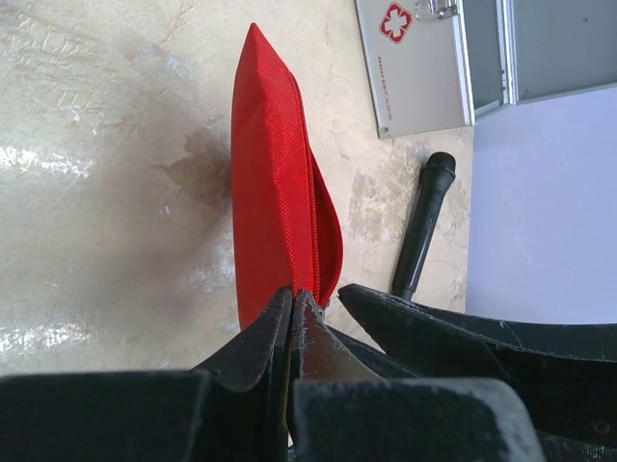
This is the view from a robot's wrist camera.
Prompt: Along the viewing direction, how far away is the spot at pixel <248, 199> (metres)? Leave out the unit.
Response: 0.178

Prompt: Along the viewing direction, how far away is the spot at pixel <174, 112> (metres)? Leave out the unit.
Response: 0.279

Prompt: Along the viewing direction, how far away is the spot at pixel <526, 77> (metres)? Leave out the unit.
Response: 0.506

